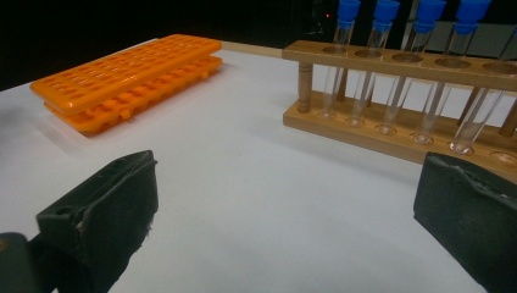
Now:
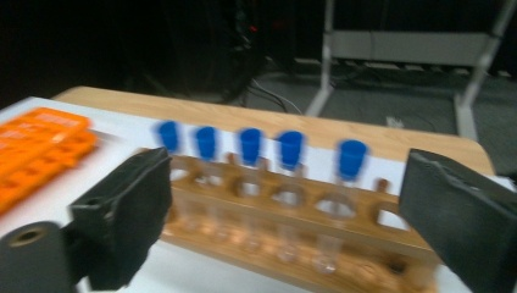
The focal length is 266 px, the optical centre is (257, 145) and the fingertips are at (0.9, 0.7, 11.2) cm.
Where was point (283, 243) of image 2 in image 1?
[418, 133]
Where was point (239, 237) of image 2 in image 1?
[373, 124]
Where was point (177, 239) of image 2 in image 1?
[312, 125]
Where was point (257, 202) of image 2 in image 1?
[424, 64]
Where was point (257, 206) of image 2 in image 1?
[425, 67]
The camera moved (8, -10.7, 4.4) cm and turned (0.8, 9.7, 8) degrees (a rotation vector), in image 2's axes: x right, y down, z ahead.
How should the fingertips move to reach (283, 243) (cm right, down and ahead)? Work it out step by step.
In image 1: (418, 133)
Lens distortion: small
With the camera's turn undone = (418, 133) rotated by (-0.8, -9.7, -8) degrees = (359, 120)
Shift in y = 120 - 243 = -123 px
Pixels from centre = 120 - 145 = -25 px
Depth = (focal length * move down - pixels from centre * move ahead) / shift = (266 * (-10.7) - (-25) * 4.4) / (-123) = (-2846.2 - (-110)) / (-123) = -2736.2 / (-123) = 22.2 cm
Right of the camera = (x - centre x) * depth / focal length = (283 - 257) * 22.2 / 266 = 2.2 cm
Down from the camera = (y - centre y) * depth / focal length = (243 - 145) * 22.2 / 266 = 8.2 cm
Offset = (right, down, depth) - fingertips = (2.2, 8.2, 22.2) - (0.9, 0.7, 11.2) = (1.3, 7.5, 11.0) cm
If I closed now, would that point be between the fingertips? no
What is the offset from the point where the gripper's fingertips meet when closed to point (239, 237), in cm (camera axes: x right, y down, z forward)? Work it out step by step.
In image 1: (373, 124)
Lens distortion: small
With the camera's turn undone = (373, 124) rotated by (-0.8, -9.7, -8) degrees = (319, 117)
Shift in y = 117 - 237 = -120 px
Pixels from centre = 117 - 145 = -28 px
Depth = (focal length * move down - pixels from centre * move ahead) / shift = (266 * (-10.7) - (-28) * 4.4) / (-120) = (-2846.2 - (-123.2)) / (-120) = -2723 / (-120) = 22.7 cm
Right of the camera = (x - centre x) * depth / focal length = (239 - 257) * 22.7 / 266 = -1.5 cm
Down from the camera = (y - centre y) * depth / focal length = (237 - 145) * 22.7 / 266 = 7.9 cm
Offset = (right, down, depth) - fingertips = (-1.5, 7.9, 22.7) - (0.9, 0.7, 11.2) = (-2.4, 7.2, 11.5) cm
If I closed now, would that point be between the fingertips? no
